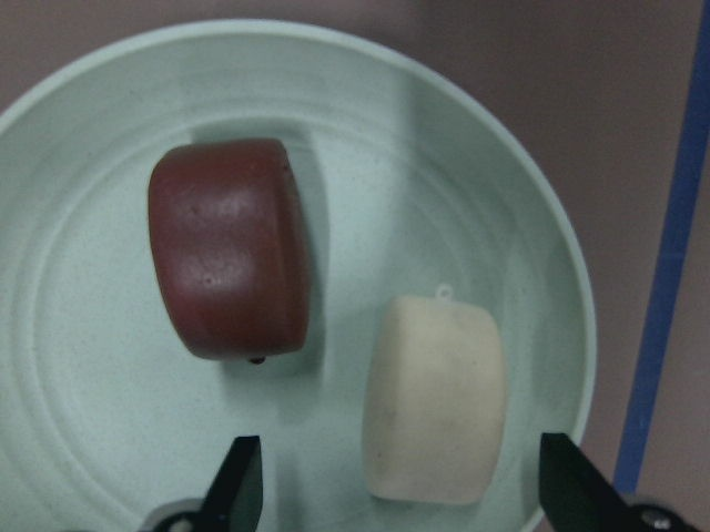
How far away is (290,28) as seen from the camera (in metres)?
0.13

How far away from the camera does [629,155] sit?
0.17 m

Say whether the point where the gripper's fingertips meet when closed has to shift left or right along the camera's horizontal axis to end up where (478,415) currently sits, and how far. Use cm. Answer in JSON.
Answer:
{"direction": "right", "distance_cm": 2.1}

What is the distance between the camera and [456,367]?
0.464ft

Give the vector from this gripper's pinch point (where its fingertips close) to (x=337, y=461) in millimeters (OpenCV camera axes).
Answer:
(-20, 11, 21)

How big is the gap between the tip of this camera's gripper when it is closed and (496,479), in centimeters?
3.9

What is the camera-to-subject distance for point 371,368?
16.1 cm

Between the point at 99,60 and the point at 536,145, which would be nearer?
the point at 99,60

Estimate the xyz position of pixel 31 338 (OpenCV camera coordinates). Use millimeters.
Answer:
(-104, 23, 161)

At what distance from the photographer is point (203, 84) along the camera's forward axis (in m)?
0.14

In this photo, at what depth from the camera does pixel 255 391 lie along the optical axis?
175 millimetres

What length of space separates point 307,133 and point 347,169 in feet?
0.05

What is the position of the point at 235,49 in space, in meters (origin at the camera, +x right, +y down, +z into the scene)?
(-0.032, -0.057, 0.134)

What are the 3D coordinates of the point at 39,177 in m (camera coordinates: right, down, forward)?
(-0.091, -0.025, 0.144)

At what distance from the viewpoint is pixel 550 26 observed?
0.16 meters

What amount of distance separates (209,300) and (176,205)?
25mm

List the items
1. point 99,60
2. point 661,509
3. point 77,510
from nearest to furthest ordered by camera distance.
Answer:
1. point 661,509
2. point 99,60
3. point 77,510

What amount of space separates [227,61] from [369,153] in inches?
1.89

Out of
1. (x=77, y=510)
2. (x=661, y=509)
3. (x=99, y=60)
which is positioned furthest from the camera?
(x=77, y=510)

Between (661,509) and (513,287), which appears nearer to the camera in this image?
(661,509)

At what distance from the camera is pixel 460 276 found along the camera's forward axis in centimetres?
16.8

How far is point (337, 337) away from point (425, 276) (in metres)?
0.04

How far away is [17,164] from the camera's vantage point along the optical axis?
0.454 ft

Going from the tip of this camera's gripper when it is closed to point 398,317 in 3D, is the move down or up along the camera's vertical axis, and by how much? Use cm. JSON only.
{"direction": "up", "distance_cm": 4.3}

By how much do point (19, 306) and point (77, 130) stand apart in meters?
0.06

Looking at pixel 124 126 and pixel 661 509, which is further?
pixel 124 126

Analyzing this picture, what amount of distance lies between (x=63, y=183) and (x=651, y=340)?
0.653 ft
